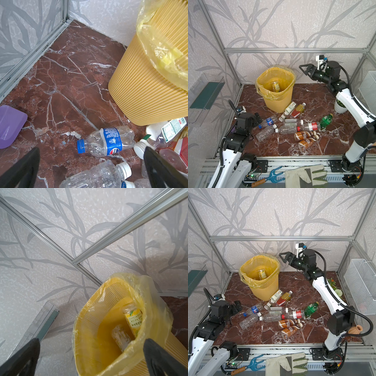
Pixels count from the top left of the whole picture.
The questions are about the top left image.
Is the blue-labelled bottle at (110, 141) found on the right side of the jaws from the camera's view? yes
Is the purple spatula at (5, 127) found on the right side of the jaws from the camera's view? no
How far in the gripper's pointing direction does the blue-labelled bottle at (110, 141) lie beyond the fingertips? 127 mm
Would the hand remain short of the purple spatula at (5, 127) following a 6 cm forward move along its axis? yes
